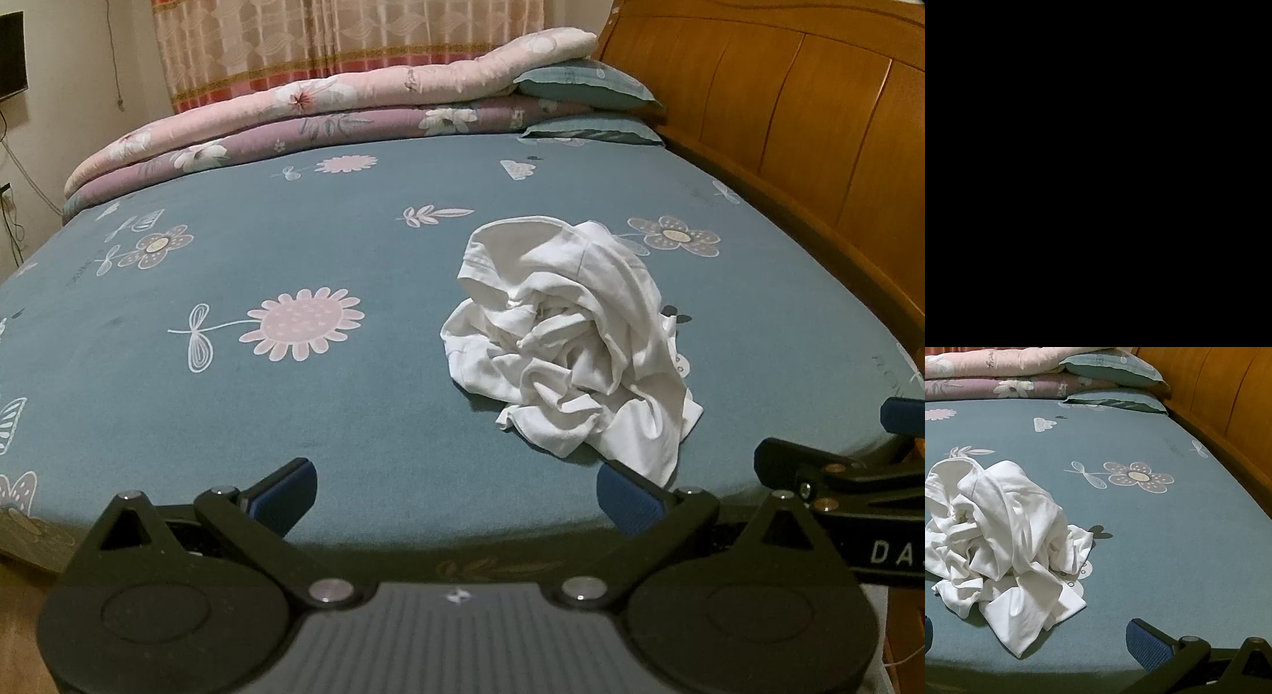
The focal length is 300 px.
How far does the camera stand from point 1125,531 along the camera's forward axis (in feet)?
1.66

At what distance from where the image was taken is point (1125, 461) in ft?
2.44

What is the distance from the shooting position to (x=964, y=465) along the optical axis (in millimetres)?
344

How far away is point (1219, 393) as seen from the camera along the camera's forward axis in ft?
2.86

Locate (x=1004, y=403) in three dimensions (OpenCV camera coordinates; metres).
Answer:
(-0.342, -0.458, 1.065)

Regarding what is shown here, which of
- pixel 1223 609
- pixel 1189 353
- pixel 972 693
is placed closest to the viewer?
pixel 972 693

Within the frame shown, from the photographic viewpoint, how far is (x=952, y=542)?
12.55 inches

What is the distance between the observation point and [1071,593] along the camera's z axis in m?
0.38

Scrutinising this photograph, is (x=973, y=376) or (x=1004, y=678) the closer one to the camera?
(x=1004, y=678)

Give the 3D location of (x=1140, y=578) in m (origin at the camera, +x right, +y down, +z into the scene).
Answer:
(0.061, 0.081, 0.422)

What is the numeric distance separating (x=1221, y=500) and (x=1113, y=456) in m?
0.29

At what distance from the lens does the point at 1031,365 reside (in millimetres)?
1099

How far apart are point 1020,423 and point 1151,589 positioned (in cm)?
69.6

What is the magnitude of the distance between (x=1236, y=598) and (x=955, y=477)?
0.44 m

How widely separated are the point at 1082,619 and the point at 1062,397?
1069mm

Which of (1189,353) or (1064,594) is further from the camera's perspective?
(1189,353)

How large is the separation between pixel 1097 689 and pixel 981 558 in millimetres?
195

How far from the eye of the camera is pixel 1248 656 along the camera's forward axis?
0.08 m

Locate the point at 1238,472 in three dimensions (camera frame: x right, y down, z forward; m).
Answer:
(0.393, -0.138, 0.766)

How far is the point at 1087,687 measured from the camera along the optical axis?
0.28 m

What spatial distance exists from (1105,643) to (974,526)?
0.660 feet

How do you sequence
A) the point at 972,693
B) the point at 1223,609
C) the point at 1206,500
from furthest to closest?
the point at 1206,500
the point at 1223,609
the point at 972,693

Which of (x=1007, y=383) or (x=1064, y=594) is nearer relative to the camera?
(x=1064, y=594)
